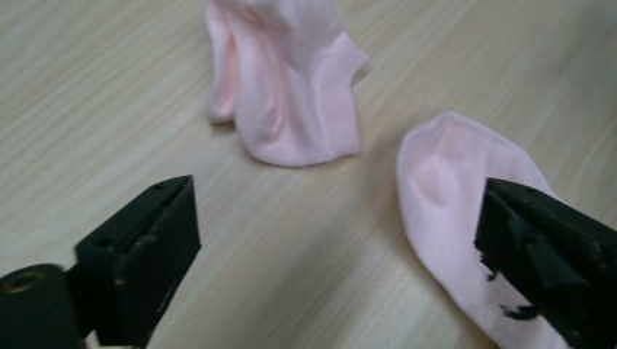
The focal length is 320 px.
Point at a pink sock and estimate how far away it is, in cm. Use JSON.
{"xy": [290, 60], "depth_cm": 15.7}
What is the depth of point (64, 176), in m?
0.152
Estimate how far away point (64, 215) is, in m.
0.147
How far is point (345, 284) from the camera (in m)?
0.149
